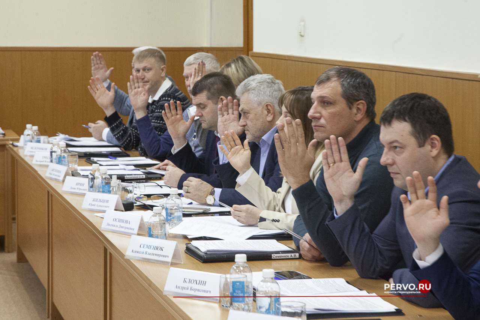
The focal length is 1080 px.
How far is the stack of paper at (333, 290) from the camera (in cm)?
273.0
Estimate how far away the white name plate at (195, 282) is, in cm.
274.8
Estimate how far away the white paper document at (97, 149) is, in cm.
784.4
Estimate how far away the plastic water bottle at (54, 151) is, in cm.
674.6
